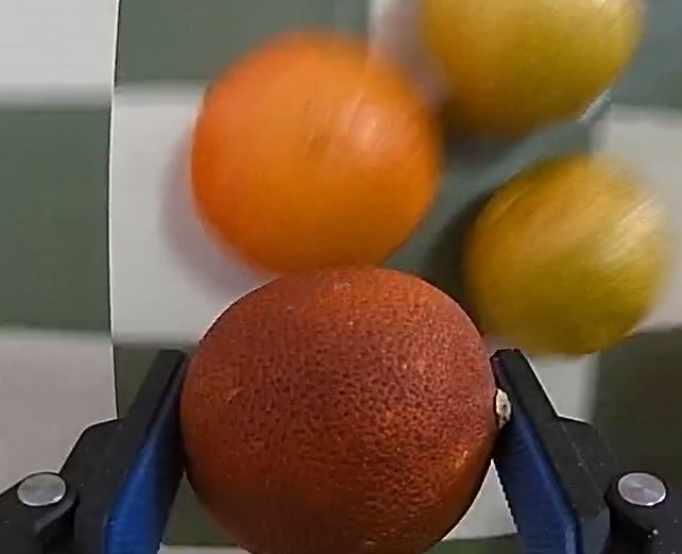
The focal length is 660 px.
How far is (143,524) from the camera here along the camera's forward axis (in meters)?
0.089

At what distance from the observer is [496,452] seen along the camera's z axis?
0.386 ft

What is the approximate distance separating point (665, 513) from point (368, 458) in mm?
46

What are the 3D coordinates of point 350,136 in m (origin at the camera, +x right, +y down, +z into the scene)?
(0.002, -0.035, 0.159)

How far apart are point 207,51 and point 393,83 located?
65 mm

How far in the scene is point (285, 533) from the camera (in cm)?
10.2

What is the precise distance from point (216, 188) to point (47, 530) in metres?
0.102

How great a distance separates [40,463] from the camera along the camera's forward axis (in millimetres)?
205

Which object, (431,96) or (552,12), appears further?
(431,96)

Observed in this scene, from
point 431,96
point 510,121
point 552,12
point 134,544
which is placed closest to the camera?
point 134,544

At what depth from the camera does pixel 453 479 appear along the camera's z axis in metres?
0.104

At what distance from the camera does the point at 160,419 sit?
0.345ft

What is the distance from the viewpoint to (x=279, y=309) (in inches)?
4.34

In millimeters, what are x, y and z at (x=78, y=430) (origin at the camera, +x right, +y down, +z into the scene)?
(-88, 54, 205)

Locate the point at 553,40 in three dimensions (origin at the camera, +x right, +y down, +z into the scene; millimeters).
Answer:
(56, -61, 157)

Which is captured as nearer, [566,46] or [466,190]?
[566,46]

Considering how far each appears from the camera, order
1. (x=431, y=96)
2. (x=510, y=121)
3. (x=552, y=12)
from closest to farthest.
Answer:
1. (x=552, y=12)
2. (x=510, y=121)
3. (x=431, y=96)

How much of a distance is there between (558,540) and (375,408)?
35 millimetres

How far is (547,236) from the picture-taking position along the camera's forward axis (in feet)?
0.542

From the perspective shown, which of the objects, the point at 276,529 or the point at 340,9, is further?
the point at 340,9

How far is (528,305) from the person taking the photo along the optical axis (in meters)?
0.173

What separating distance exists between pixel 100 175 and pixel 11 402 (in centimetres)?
8.5

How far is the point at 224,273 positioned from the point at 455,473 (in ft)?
0.390
